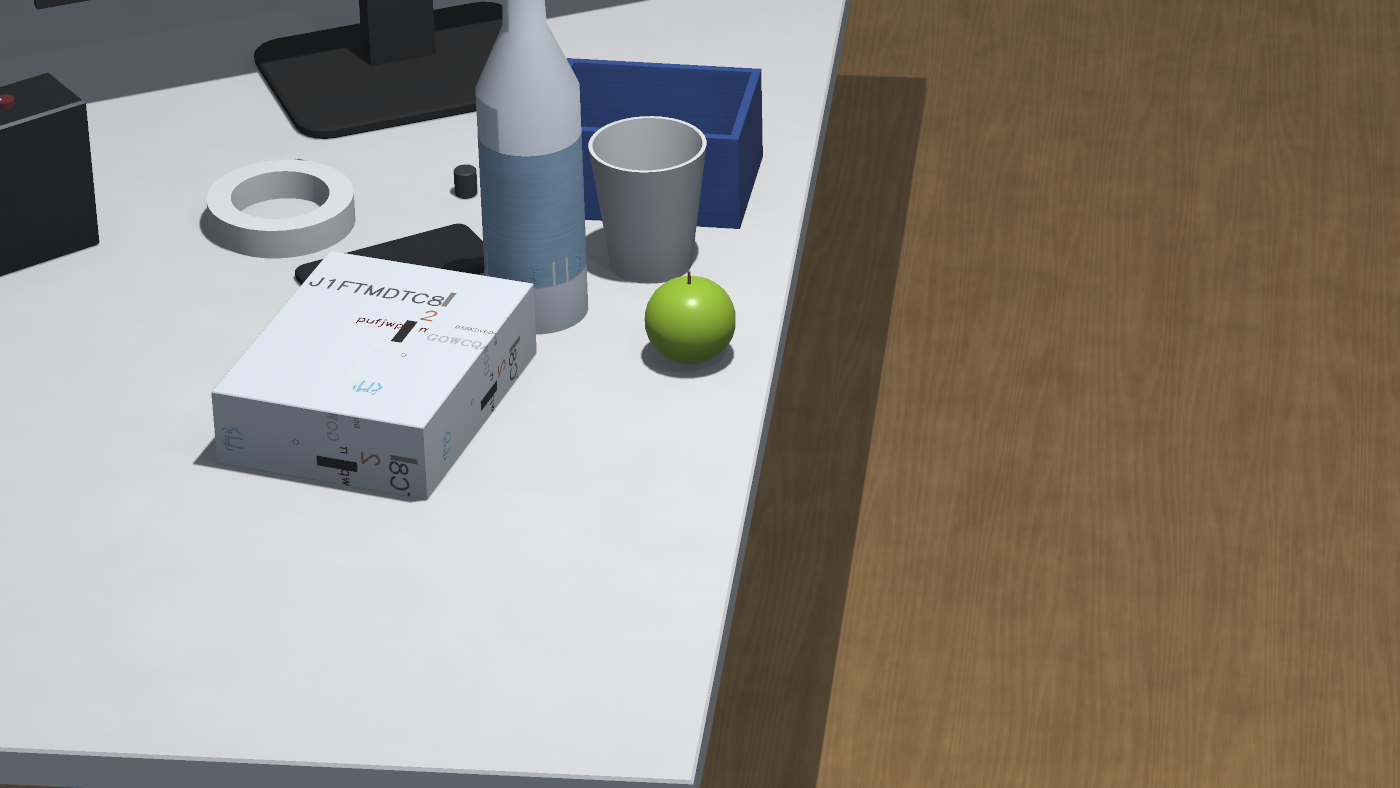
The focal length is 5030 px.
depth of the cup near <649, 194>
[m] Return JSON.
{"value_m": 3.73}

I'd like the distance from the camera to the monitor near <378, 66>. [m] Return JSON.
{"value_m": 4.07}

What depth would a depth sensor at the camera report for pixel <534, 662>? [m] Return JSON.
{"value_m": 3.35}

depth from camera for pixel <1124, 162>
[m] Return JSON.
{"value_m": 5.78}

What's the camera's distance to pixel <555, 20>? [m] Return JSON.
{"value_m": 4.16}

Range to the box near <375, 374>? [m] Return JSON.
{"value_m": 3.56}

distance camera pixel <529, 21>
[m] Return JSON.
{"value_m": 3.61}

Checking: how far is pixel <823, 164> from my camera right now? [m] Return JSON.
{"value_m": 5.79}

